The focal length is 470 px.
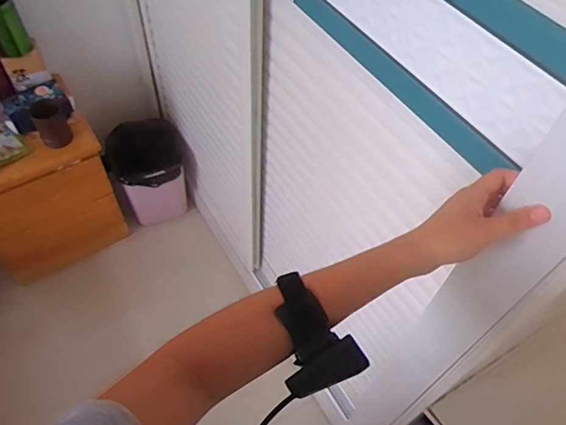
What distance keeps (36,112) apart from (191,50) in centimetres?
52.3

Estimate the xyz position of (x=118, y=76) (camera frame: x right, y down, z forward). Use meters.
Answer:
(-0.549, -0.451, 1.541)

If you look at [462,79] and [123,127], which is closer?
[462,79]

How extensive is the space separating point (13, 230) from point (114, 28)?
68.7 centimetres

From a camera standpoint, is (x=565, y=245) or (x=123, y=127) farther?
(x=123, y=127)

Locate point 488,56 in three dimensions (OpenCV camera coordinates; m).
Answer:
(0.209, -0.159, 0.483)

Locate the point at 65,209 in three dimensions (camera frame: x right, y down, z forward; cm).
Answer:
(-66.7, -0.8, 141.6)

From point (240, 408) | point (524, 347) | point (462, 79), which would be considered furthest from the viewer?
point (240, 408)

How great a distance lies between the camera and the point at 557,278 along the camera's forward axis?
0.410m

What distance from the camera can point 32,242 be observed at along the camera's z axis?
1.439m

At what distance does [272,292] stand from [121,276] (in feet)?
4.700

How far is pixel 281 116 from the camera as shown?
1.015 metres

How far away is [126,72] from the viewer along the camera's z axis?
1.542 m

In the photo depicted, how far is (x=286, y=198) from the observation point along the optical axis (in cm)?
125.1

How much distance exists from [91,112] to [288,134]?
0.841 m

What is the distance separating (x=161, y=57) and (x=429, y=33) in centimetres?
113.4

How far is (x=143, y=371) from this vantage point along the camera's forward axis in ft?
1.180

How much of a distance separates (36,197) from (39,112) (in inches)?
10.41

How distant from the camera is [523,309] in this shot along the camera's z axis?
46.7cm

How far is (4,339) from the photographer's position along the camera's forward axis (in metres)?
1.547

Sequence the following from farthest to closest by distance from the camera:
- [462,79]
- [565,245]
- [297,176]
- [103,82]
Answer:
1. [103,82]
2. [297,176]
3. [462,79]
4. [565,245]

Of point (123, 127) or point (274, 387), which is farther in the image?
point (123, 127)

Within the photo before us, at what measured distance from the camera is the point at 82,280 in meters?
1.660
